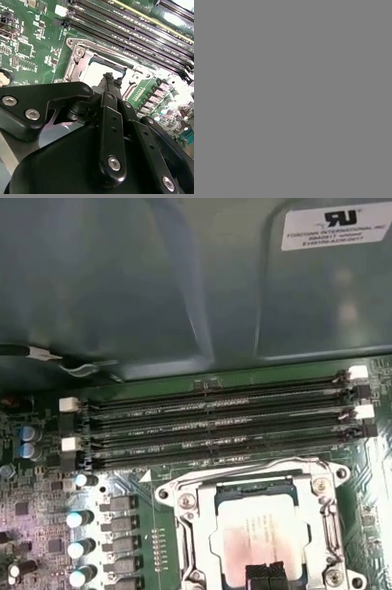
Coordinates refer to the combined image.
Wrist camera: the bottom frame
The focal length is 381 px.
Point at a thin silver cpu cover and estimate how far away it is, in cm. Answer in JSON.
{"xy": [318, 528], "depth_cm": 19.1}
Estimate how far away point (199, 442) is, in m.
0.203
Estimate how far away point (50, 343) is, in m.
0.159
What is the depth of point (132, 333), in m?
0.159
